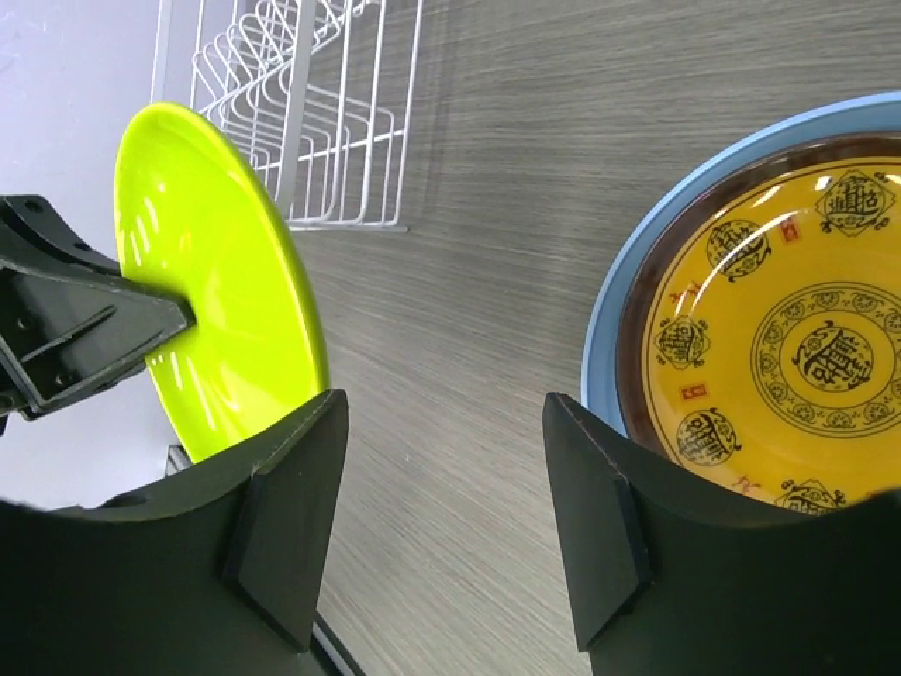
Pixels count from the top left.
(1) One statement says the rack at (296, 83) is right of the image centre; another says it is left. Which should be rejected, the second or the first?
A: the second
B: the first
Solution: B
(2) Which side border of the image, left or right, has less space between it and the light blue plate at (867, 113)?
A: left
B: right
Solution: B
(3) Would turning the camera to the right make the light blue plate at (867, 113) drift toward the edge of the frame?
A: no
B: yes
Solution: A
